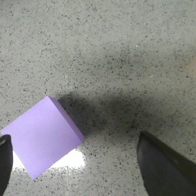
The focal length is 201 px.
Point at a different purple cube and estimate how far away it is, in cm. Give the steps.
Pixel: (42, 135)
Edge pixels: (24, 112), (59, 159)
Size in pixels = √((59 − 24)² + (159 − 112)²) = 59 px
Actual size ≈ 5.8 cm
Depth = focal length × actual size / size in pixels = 201 × 5.8 / 59 = 19.8 cm
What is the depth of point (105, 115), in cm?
25.7
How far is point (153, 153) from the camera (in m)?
0.096
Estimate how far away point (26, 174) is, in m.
0.257
